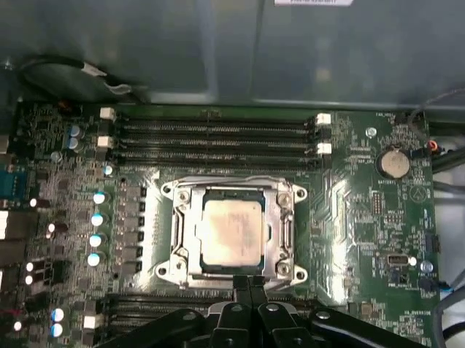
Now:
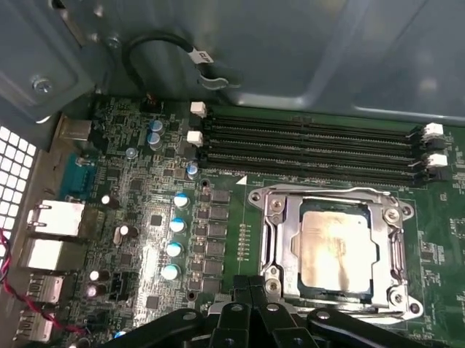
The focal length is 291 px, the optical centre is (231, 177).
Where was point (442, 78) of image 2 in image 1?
[317, 76]
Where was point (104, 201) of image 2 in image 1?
[32, 204]
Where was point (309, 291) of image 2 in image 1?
[209, 267]
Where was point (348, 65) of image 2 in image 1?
[228, 70]
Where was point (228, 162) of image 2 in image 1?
[142, 159]
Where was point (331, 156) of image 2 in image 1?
[235, 147]
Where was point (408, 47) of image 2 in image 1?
[271, 56]
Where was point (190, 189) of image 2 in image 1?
[111, 186]
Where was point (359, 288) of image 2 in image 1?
[252, 263]
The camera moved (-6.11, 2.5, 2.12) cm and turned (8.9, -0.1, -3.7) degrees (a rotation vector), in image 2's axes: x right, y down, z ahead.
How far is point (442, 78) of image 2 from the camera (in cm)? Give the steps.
Match in image 1: (317, 76)
Lens distortion: small
Without the rotation = (317, 76) rotated by (-8.9, 0.1, 3.7) degrees = (319, 130)
Parallax in x = 319 − 442 = -123 px
Pixels from centre = 319 − 231 = 88 px
Depth = (focal length × move right − pixels from centre × move ahead) ÷ parallax = (291 × (-6.11) − 88 × 2.12) ÷ (-123) = (-1778.01 − 186.56) ÷ (-123) = -1964.57 ÷ (-123) = 16.0 cm
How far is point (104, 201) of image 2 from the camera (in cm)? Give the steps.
Match in image 1: (32, 204)
Lens distortion: small
Without the rotation = (32, 204) rotated by (-8.9, 0.1, 3.7) degrees = (25, 237)
Parallax in x = 25 − 104 = -79 px
Pixels from centre = 25 − 231 = -206 px
Depth = (focal length × move right − pixels from centre × move ahead) ÷ parallax = (291 × (-6.11) − (-206) × 2.12) ÷ (-79) = (-1778.01 − (-436.72)) ÷ (-79) = -1341.29 ÷ (-79) = 17.0 cm
